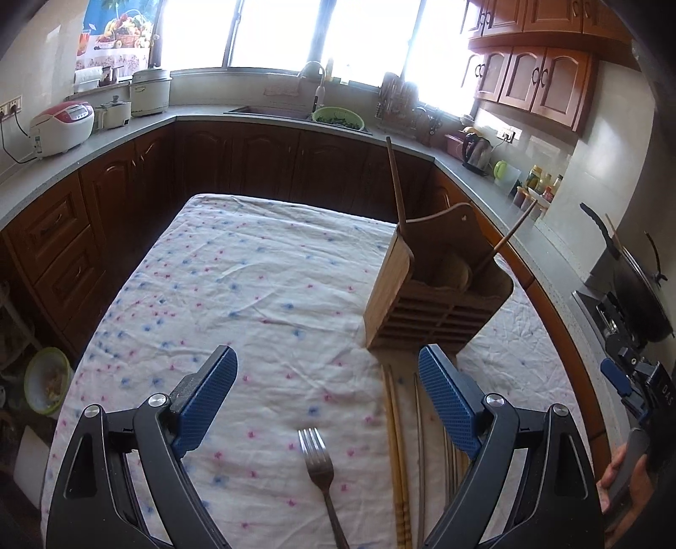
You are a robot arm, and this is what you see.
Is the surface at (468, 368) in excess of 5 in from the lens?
yep
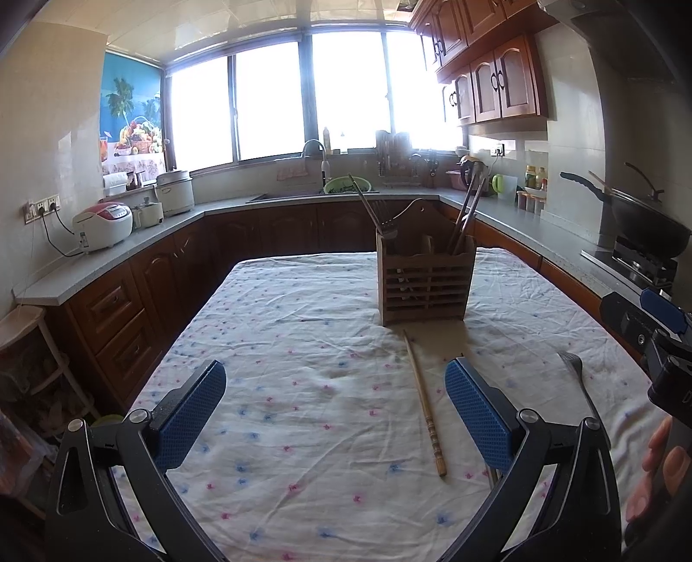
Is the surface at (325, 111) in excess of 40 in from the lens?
yep
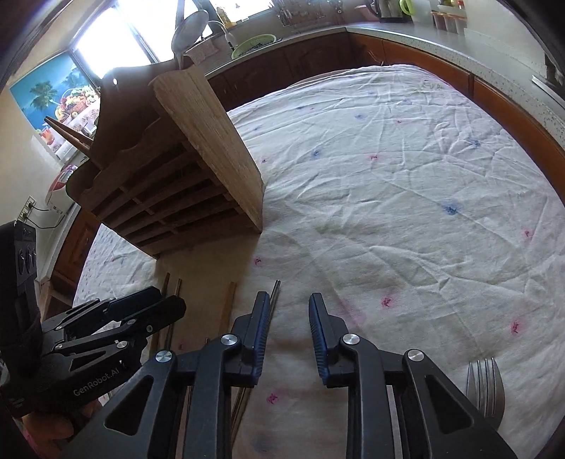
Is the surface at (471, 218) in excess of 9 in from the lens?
nope
